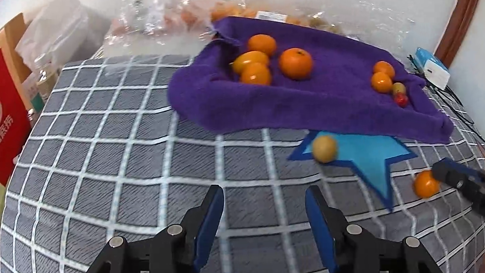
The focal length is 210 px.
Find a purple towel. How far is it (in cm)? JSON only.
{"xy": [338, 100], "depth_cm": 18.7}
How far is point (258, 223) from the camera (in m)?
0.135
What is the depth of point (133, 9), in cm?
23.3
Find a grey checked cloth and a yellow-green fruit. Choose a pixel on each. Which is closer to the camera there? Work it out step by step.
Grey checked cloth: at (109, 162), depth ~ 13.9 cm
Yellow-green fruit: at (324, 146), depth ~ 17.2 cm
Compare the depths: 13.9 < 17.2
Closer to the camera: grey checked cloth
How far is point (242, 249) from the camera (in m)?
0.121
